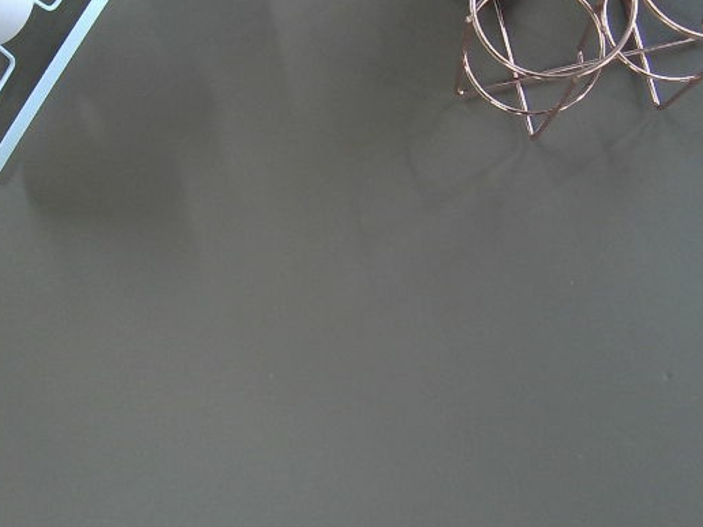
Prompt: Distance of the spot at x=121, y=430 from the lens, in centimeters? Tell me briefly.
Response: About 45.5 cm from the camera.

Prompt: What's the as-the-crow-flies distance from the spot at x=117, y=192 to the spot at x=127, y=339, in centimeters? Tell me briefly.
Response: roughly 10.8 cm

Prompt: How far does the spot at x=121, y=430 sit from the spot at x=74, y=46, in centimeters? Tell me briefly.
Response: About 28.6 cm, straight-line.

Prompt: Please verify whether the lens is less than 110 cm from the spot at x=117, y=192.
Response: Yes

